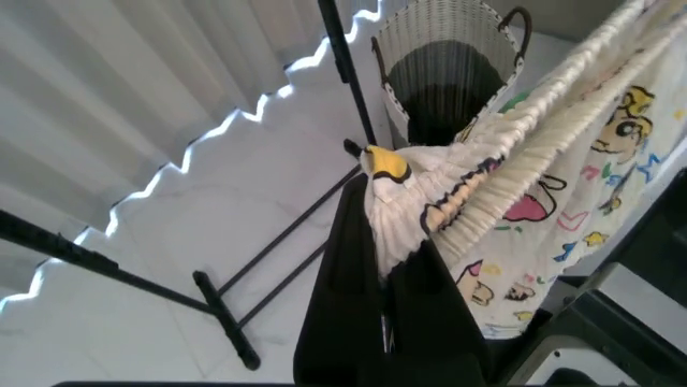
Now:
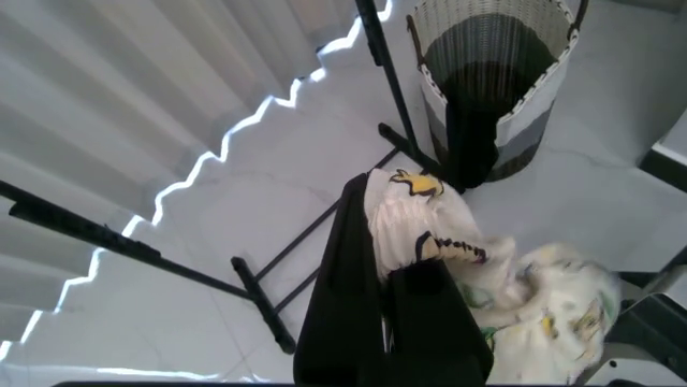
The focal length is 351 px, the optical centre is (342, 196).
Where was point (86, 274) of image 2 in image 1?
[27, 291]
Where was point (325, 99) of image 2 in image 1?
[292, 115]
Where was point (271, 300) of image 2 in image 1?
[234, 315]
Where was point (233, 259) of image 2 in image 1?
[195, 273]
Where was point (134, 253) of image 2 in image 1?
[89, 264]
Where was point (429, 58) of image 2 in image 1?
[393, 78]
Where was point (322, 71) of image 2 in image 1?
[289, 88]
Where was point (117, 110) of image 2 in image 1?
[74, 117]
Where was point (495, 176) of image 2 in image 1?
hidden
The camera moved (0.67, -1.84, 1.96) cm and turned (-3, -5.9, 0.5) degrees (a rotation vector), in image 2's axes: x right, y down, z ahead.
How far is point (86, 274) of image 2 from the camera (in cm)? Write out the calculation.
Same point in image 1: (27, 291)
Lens distortion: small
With the camera's turn undone = (27, 291) rotated by (3, 5.9, -0.5) degrees = (91, 267)
Shift in y = 267 − 274 = -7 px, too small to triangulate
Depth by eye ≈ 138.4 cm
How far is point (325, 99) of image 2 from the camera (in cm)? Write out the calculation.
Same point in image 1: (292, 115)
Lens distortion: small
With the camera's turn undone = (292, 115) rotated by (3, 5.9, -0.5) degrees = (327, 97)
Shift in x = 327 − 325 = 2 px, too small to triangulate
Depth by eye ≈ 146.6 cm
